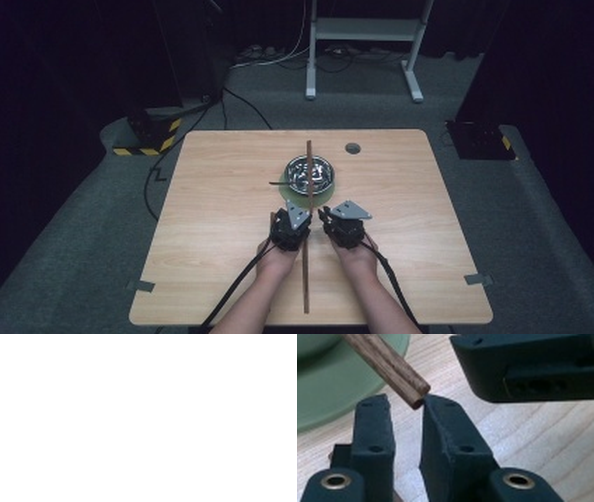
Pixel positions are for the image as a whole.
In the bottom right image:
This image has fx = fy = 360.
In camera coordinates, pixel (453,487) has a depth of 7.0 centimeters.
Pixel (545,367) is at a depth of 10.4 centimeters.
Measured from the camera, pixel (568,420) is 18.2 centimeters away.
Pixel (330,435) appears at a camera distance of 16.2 centimeters.
Measured from the camera, the farther of pixel (547,440) and pixel (537,382) is pixel (547,440).
Pixel (530,356) is at a depth of 10.4 centimeters.
From pixel (453,487) to pixel (545,367) it is 5.1 centimeters.
Pixel (568,420) lies at a distance from pixel (537,382) of about 7.9 centimeters.
